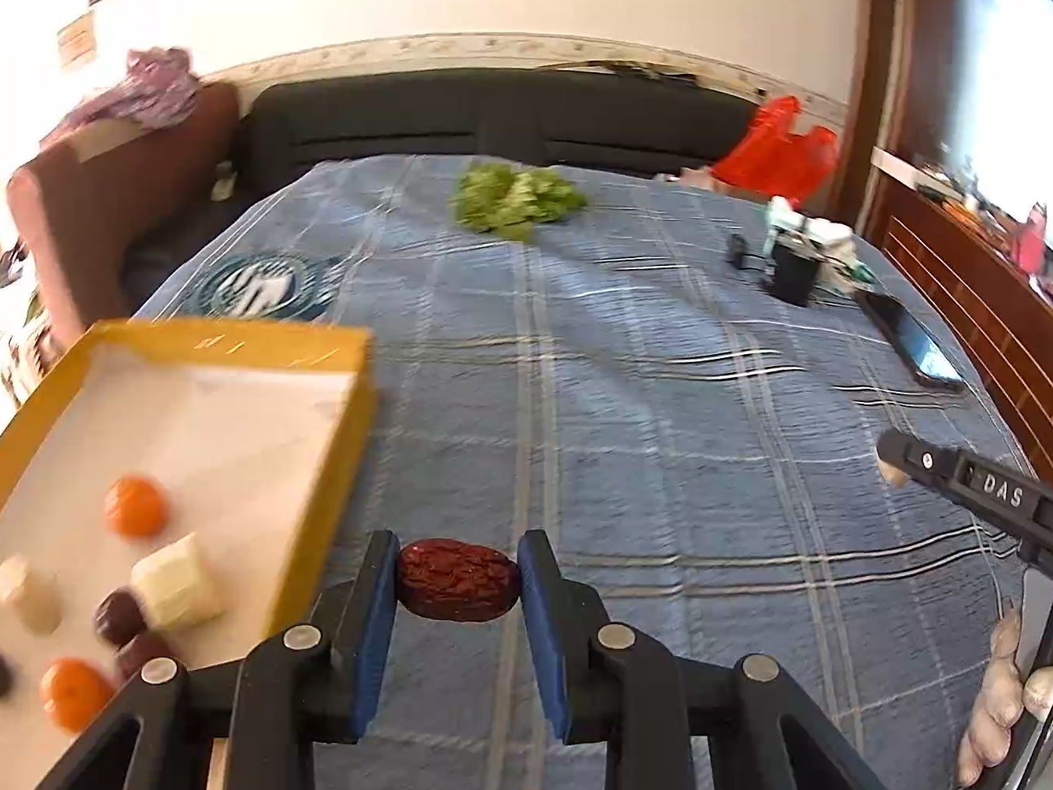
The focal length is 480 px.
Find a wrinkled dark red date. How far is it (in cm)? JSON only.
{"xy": [456, 579], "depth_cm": 10.6}
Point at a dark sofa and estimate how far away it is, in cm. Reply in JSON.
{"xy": [502, 117], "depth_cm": 124.3}
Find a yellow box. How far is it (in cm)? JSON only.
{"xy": [336, 471], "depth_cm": 21.4}
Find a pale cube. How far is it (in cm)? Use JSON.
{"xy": [177, 583], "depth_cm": 16.4}
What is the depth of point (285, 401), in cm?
28.2
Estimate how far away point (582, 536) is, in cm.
21.9
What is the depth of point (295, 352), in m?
0.281
